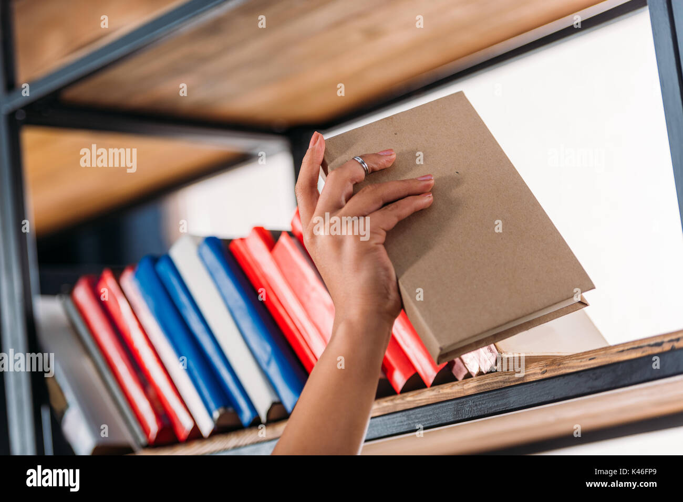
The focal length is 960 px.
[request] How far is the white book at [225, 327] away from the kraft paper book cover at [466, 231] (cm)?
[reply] 30.5 cm
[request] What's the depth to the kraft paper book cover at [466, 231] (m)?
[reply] 0.779 m
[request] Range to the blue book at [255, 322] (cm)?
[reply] 94.4 cm
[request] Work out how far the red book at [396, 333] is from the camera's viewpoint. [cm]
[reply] 87.1 cm
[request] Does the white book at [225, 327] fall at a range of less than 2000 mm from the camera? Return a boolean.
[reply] True
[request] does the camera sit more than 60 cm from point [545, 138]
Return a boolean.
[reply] True
